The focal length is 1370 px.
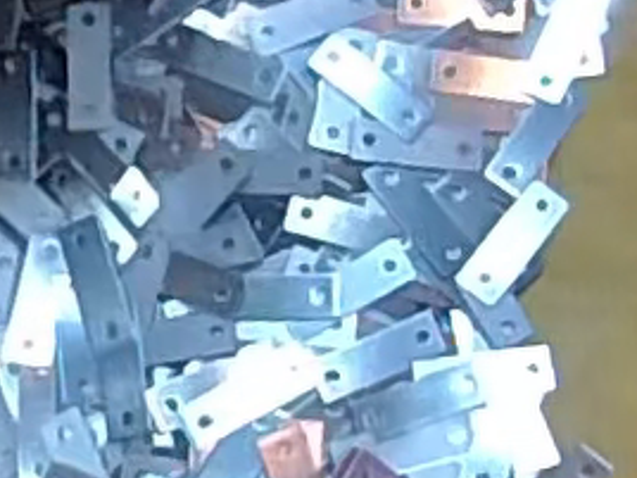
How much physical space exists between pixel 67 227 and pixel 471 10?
122mm

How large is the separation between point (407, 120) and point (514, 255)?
46mm

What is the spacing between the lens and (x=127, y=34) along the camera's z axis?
37.2 cm

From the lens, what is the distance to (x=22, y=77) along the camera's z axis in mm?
376

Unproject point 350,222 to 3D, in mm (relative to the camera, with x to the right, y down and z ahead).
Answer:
(9, -4, 359)

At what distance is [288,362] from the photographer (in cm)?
35.0

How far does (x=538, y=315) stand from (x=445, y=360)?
0.089 feet

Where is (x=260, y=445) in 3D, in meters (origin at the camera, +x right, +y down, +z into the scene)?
(-0.014, 0.052, 0.345)

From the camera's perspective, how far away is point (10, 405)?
354 mm

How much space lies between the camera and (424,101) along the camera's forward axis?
1.208 ft

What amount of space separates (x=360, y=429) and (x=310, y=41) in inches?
4.12

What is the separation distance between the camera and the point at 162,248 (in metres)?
0.36

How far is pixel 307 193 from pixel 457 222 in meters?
0.04

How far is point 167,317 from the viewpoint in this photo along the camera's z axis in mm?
353

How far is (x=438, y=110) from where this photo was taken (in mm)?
368

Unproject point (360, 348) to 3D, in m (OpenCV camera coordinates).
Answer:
(0.011, 0.028, 0.352)

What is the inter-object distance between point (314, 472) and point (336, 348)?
0.03 m

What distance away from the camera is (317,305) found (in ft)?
1.16
